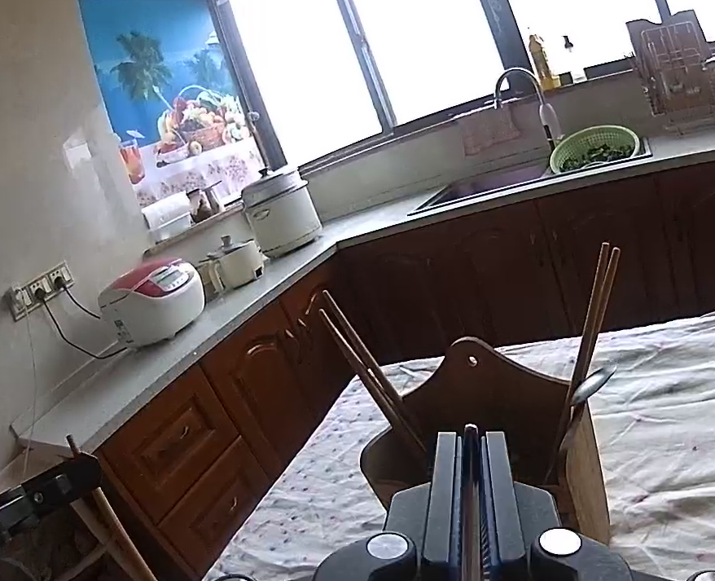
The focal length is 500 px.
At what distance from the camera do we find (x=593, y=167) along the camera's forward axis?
1.33 m

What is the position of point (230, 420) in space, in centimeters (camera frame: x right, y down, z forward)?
(-34.8, 33.6, 127.8)

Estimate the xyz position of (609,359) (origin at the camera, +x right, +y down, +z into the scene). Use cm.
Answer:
(29.2, 8.0, 52.9)

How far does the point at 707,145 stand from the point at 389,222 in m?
1.04

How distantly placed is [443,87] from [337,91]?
1.798 feet

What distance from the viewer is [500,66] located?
1.95 metres

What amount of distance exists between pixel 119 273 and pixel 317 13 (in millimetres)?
1543

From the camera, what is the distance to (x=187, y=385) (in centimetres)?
119.0

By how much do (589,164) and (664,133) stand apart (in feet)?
1.11

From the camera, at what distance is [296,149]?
260.5 cm

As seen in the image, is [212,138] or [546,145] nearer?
[546,145]

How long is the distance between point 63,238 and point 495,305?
1.48 meters

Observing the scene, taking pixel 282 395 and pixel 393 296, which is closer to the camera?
pixel 282 395

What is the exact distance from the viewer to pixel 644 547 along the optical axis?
0.29m

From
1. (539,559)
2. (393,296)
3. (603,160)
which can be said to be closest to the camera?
(539,559)

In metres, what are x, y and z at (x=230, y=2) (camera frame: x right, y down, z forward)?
(-0.780, -1.566, 2.395)

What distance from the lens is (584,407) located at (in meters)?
0.28

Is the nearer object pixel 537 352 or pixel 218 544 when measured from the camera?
pixel 537 352

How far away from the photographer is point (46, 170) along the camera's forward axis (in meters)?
1.47

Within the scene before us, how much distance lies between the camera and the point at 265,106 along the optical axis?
256.0 cm

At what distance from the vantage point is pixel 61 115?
1.52 m

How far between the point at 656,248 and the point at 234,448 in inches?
51.04

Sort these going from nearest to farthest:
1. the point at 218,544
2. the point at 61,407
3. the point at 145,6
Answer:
the point at 218,544, the point at 61,407, the point at 145,6
